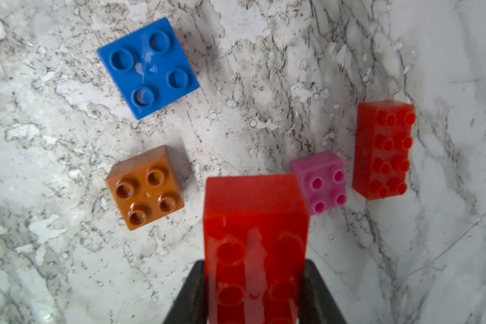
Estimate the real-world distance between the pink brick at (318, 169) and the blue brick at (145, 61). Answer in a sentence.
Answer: The distance from the pink brick at (318, 169) to the blue brick at (145, 61) is 11.8cm.
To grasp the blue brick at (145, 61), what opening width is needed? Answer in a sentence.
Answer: The blue brick at (145, 61) has a width of 3.0cm.
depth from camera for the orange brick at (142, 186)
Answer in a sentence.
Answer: From where the picture was taken, the orange brick at (142, 186) is about 14.3cm away.
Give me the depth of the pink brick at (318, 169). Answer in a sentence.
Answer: The depth of the pink brick at (318, 169) is 17.3cm.
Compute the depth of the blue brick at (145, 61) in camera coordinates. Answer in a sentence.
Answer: The blue brick at (145, 61) is at a depth of 11.3cm.
